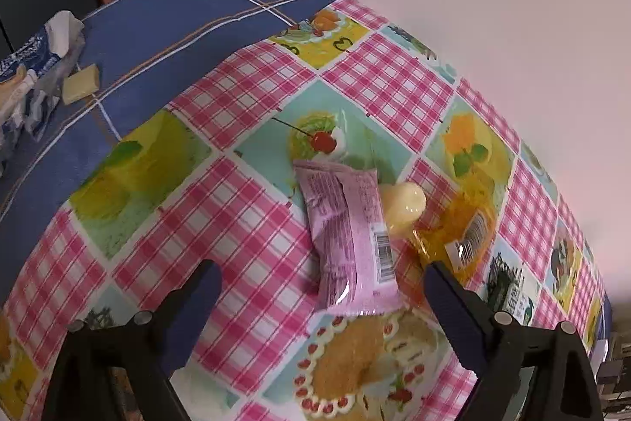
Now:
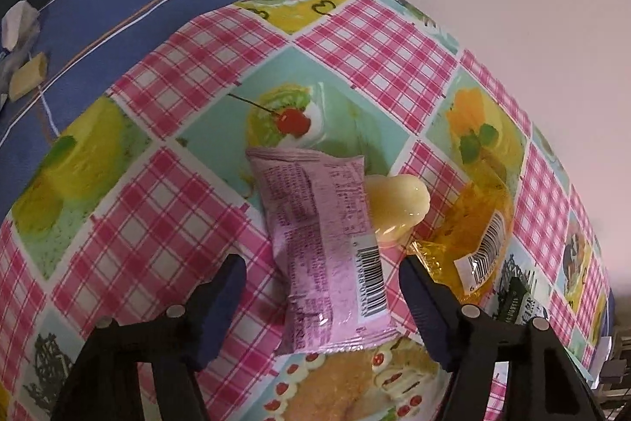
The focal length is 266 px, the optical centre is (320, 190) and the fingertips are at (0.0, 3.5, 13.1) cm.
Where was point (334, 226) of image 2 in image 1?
[358, 215]
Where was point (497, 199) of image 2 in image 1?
[480, 202]
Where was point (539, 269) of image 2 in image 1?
[527, 267]
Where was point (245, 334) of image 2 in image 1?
[287, 301]
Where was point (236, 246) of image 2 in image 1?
[282, 233]
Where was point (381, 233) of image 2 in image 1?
[390, 227]
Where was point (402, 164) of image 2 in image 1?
[406, 176]
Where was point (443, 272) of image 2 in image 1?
[437, 254]
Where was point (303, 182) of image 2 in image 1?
[336, 184]
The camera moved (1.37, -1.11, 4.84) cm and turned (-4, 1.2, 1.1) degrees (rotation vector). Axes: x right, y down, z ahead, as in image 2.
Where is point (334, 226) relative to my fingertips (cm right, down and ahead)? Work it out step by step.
In image 1: (358, 215)
Lens distortion: small
Corrected for the turn = (358, 215) rotated by (4, -1.2, -1.1) degrees = (352, 196)
Shift in y = 196 − 226 = -30 px
Pixels from centre = 196 − 190 = 6 px
Depth = (focal length × move down − pixels from centre × move ahead) ÷ shift = (266 × (-1.11) − 6 × 4.84) ÷ (-30) = (-295.26 − 29.04) ÷ (-30) = -324.3 ÷ (-30) = 10.8 cm
Right of the camera = (x − centre x) × depth ÷ focal length = (334 − 320) × 10.8 ÷ 266 = 0.6 cm
Down from the camera = (y − centre y) × depth ÷ focal length = (226 − 190) × 10.8 ÷ 266 = 1.5 cm
Offset = (right, down, depth) − fingertips = (0.6, 1.5, 10.8) − (0.0, 3.5, 13.1) = (0.6, -2.0, -2.3) cm
Would the fingertips close on that exact spot? no
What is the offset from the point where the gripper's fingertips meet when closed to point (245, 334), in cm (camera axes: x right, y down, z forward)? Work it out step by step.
In image 1: (287, 301)
Lens distortion: too large to triangulate
Estimated depth ≈ 11.5 cm
Right of the camera ≈ -3.7 cm
Down from the camera ≈ 7.2 cm
Offset = (right, down, depth) − fingertips = (-3.7, 7.2, 11.5) − (0.0, 3.5, 13.1) = (-3.7, 3.7, -1.6) cm
Would the fingertips close on that exact spot? no
